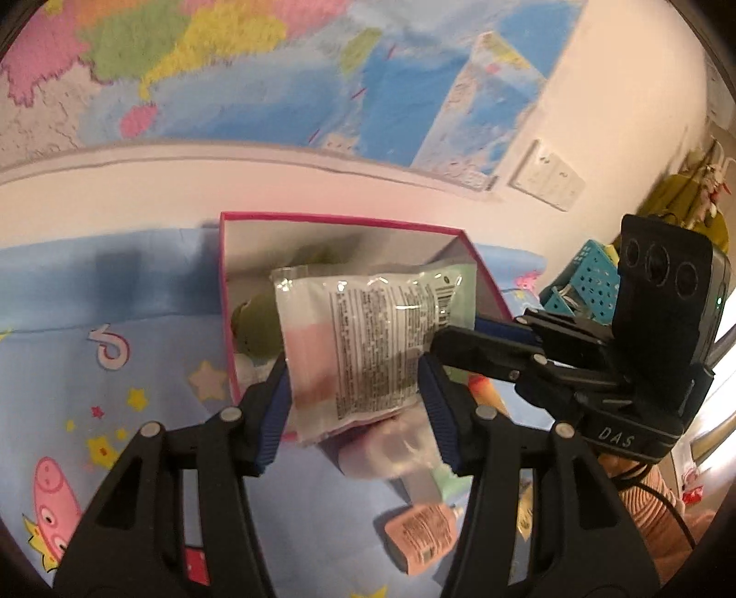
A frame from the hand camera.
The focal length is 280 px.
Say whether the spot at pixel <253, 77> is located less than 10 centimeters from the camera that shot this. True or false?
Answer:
false
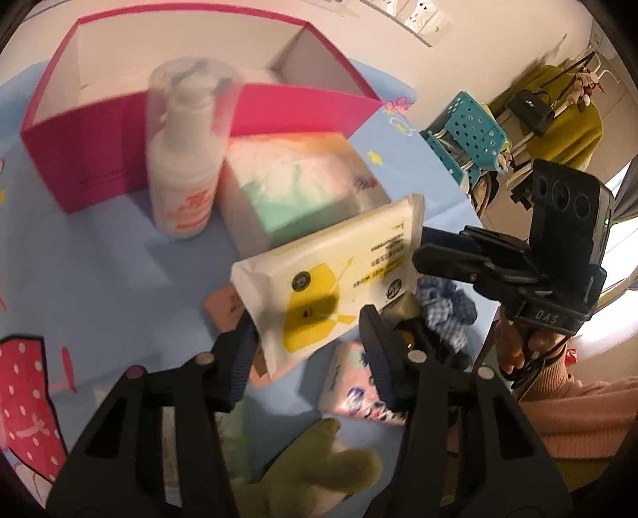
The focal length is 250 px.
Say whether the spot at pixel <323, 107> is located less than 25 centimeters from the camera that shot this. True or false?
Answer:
true
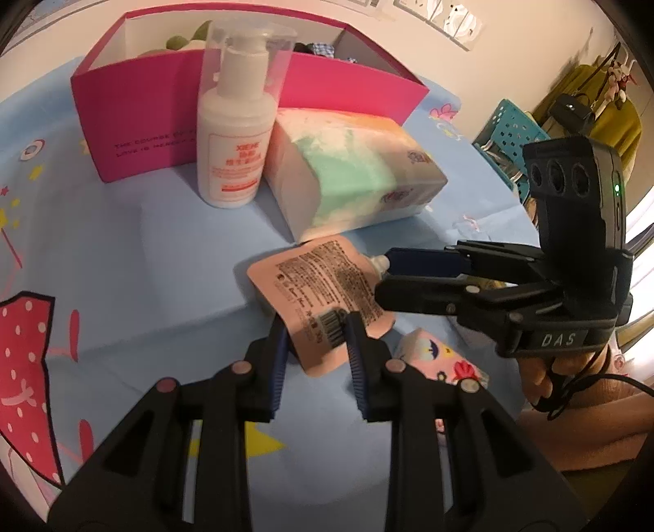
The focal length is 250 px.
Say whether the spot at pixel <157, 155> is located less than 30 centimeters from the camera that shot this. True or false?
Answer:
true
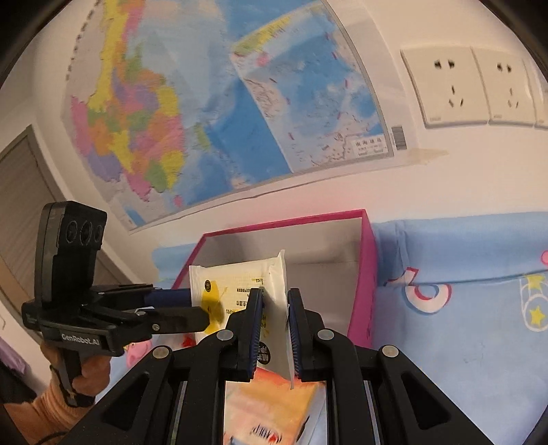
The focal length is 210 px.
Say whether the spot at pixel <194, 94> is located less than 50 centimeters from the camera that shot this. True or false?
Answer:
true
